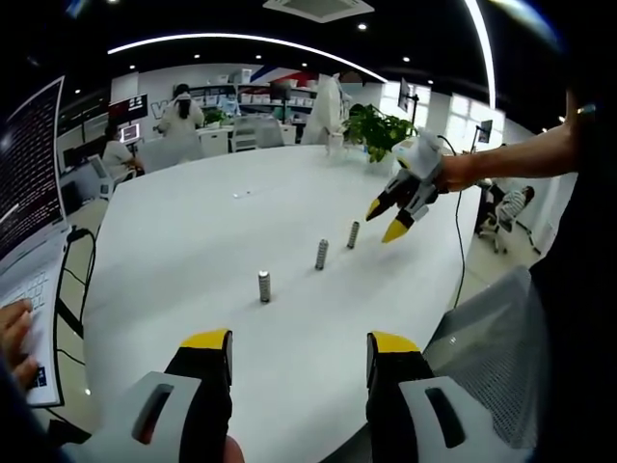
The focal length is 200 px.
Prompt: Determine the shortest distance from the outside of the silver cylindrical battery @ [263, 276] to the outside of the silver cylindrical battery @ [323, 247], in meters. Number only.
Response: 0.100

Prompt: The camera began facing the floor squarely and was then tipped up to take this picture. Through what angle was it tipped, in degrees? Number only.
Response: 57

